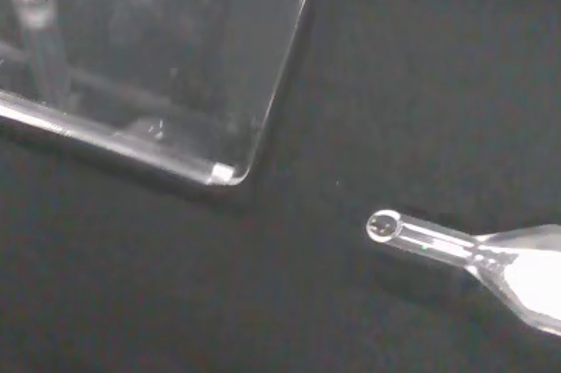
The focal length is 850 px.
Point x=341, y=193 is 0.0 inches above the tabletop.
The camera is 11.6 inches above the tabletop.
